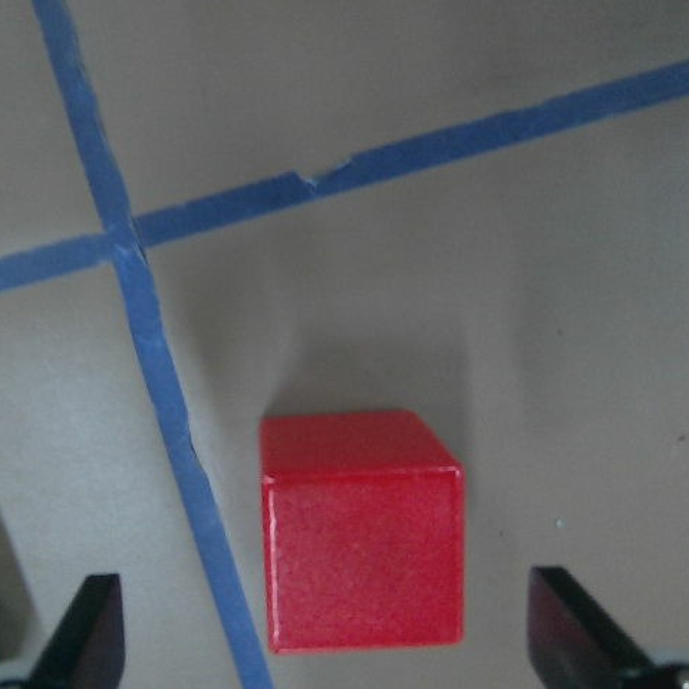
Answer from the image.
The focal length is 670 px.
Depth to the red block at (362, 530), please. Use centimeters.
16.1 cm.

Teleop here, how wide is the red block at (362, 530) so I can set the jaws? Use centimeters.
4.9 cm.

